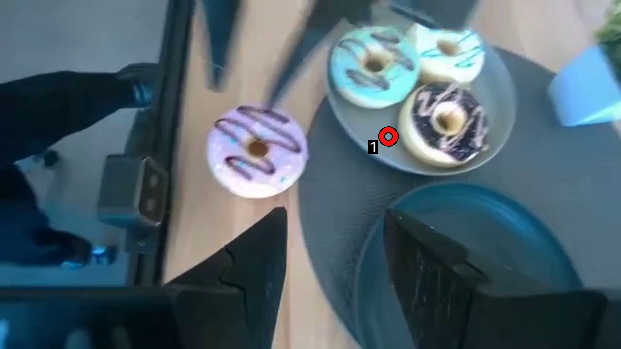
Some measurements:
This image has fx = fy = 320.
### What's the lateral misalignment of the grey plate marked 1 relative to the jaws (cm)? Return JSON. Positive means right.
{"right_cm": 6.2}

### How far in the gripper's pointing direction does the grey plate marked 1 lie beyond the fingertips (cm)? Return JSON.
{"value_cm": 19.4}

